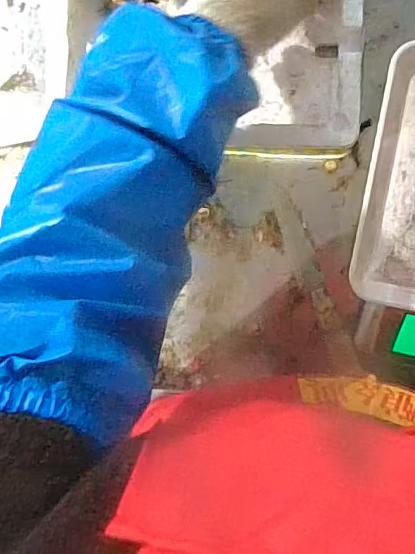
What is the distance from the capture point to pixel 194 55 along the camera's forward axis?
0.30 meters

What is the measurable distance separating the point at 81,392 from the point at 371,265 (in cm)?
26.3

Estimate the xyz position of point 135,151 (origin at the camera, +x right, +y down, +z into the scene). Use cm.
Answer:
(-4.2, -7.5, 29.2)

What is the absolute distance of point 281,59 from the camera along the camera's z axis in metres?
0.47

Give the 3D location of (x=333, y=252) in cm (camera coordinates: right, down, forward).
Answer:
(12.4, -2.7, 49.4)

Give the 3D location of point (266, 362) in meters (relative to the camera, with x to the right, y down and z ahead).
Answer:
(0.061, 0.083, 0.523)

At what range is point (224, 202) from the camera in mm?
516

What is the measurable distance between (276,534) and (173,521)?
0.04m

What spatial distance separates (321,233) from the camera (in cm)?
49.6

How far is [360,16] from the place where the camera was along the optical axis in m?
0.40

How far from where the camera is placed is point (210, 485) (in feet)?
0.74

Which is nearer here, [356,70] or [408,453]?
[408,453]

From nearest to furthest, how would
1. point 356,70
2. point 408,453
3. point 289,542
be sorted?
point 289,542, point 408,453, point 356,70

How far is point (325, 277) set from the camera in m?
0.50

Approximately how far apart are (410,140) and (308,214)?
0.13 metres

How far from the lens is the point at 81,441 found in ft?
0.78

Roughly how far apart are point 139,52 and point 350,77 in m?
0.19

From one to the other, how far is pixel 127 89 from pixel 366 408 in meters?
0.27

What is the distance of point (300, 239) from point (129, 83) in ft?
0.84

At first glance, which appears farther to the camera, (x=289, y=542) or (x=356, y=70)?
(x=356, y=70)

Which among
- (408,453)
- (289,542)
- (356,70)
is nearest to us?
(289,542)

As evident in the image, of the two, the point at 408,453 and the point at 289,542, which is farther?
the point at 408,453

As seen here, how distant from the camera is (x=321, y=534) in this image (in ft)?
0.64
